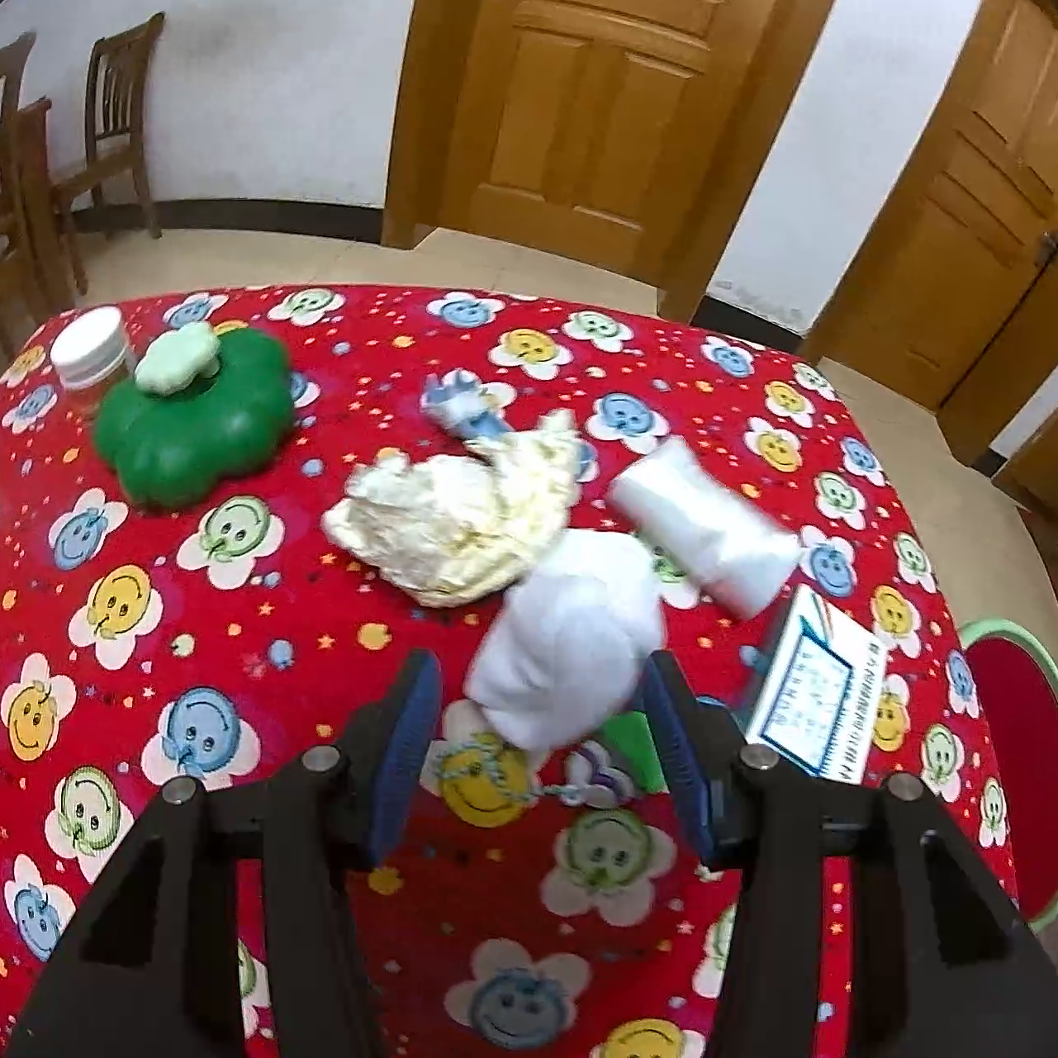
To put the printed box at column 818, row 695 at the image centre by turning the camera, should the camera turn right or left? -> right
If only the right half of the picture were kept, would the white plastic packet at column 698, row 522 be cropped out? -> no
